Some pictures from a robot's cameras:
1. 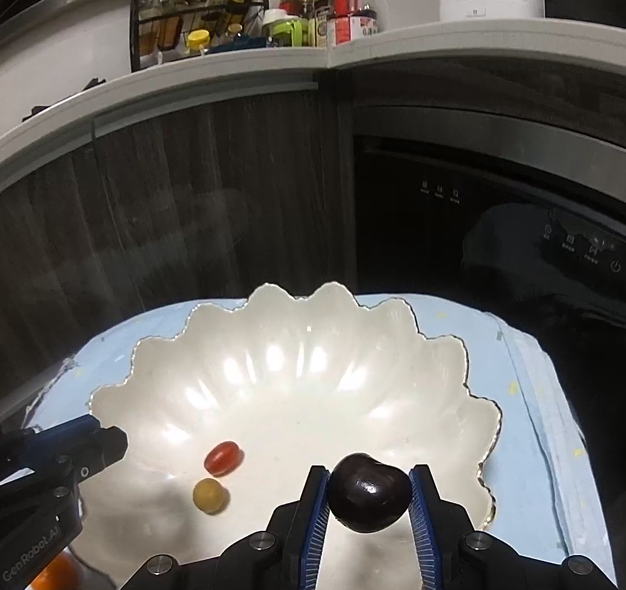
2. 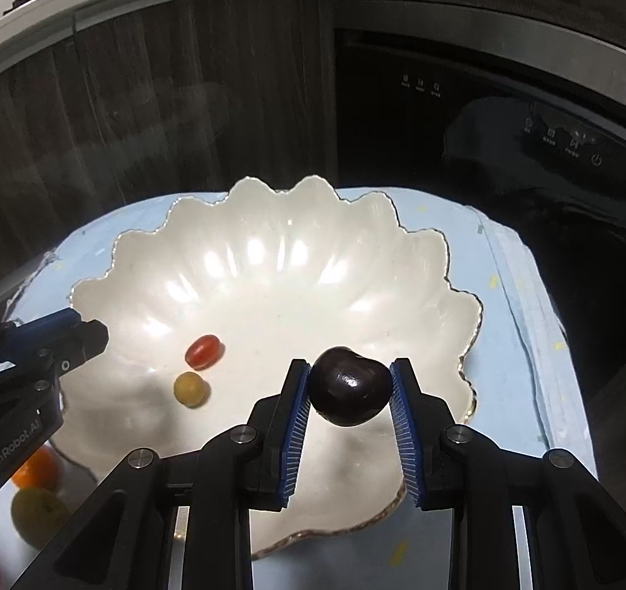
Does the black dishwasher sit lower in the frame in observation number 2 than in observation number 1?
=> No.
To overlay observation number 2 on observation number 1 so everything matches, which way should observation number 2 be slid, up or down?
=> Down.
